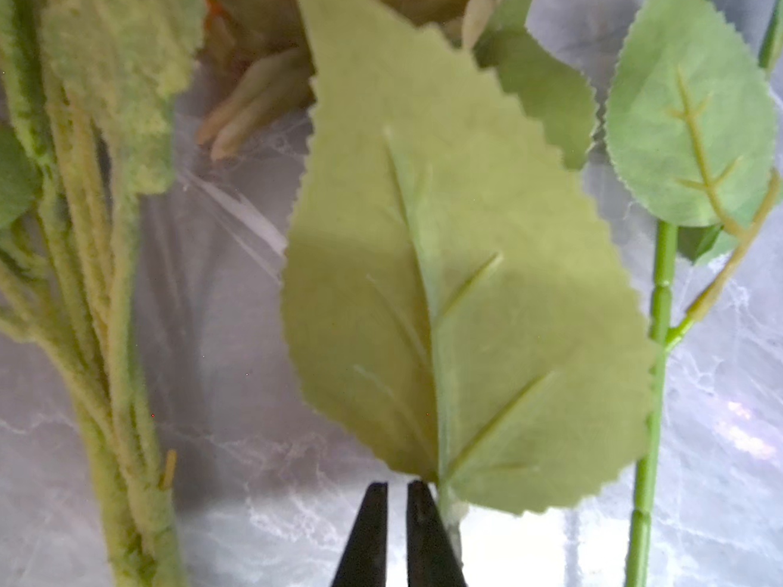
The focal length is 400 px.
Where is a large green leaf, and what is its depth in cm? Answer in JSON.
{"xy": [689, 124], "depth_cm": 9.6}
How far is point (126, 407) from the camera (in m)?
0.096
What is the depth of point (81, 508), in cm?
11.0
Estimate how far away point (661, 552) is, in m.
0.125
